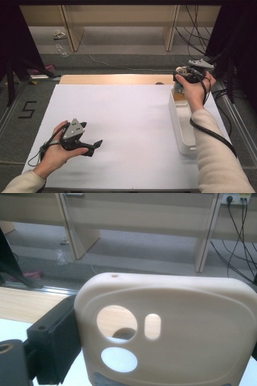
Find which of the beige phone case at column 191, row 326 and pixel column 47, row 208 lies farther from the camera.
Answer:
pixel column 47, row 208
is the camera less than 300 centimetres away from pixel column 93, row 261
Return a boolean.
Answer:
true
Tell me how far it is between pixel column 59, row 210 and the beige phone case at column 191, row 326.
Answer:
167.3 centimetres
Distance between pixel column 93, row 261 and pixel column 195, row 307 please
Answer:
173.3 centimetres
Judging from the image, how far is pixel column 47, row 208 from pixel column 129, row 326?
Answer:
154.9 centimetres
Depth-wise, pixel column 123, row 376 or pixel column 59, row 210: which comes first?
Answer:
pixel column 123, row 376
